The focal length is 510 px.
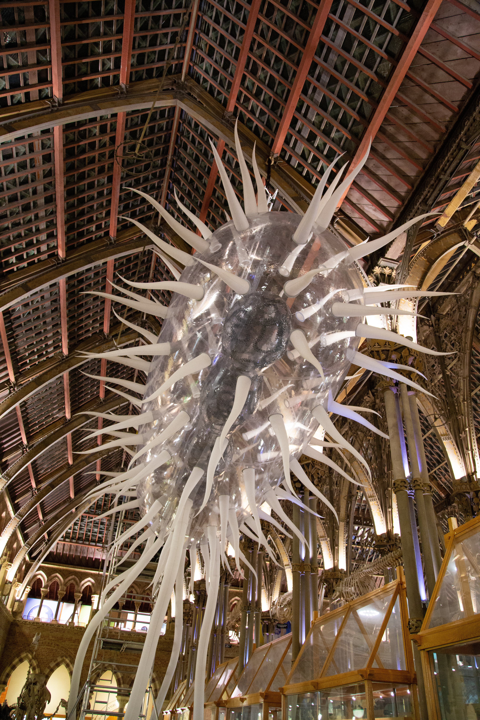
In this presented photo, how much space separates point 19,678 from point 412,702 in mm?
30976

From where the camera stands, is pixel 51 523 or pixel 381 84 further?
pixel 51 523

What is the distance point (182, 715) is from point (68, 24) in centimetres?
1919

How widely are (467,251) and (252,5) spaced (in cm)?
769

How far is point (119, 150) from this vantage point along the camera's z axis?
42.4ft

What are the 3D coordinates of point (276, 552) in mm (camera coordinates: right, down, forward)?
(1634, 8626, 22938)

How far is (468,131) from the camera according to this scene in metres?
7.32

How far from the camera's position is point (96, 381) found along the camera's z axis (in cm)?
2108

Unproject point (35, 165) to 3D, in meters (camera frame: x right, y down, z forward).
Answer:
(-4.69, -4.47, 11.74)

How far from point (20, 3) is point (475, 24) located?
7.13m

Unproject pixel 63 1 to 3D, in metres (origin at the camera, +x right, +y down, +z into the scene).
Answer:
(-3.13, -6.36, 9.06)

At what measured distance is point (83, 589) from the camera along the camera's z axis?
32938mm

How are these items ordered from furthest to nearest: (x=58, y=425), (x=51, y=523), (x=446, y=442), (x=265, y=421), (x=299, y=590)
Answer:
(x=51, y=523) > (x=58, y=425) > (x=446, y=442) > (x=299, y=590) > (x=265, y=421)

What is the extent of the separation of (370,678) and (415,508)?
65.1ft

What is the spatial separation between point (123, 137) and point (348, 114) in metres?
6.25

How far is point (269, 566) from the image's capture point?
29609 millimetres

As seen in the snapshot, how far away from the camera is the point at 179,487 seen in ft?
5.62

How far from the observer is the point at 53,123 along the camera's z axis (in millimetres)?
10430

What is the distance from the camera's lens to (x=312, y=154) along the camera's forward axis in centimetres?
988

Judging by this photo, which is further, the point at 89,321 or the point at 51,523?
the point at 51,523

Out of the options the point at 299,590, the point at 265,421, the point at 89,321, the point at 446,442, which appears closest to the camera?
the point at 265,421

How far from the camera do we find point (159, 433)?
1.73m

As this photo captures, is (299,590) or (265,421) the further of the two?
(299,590)
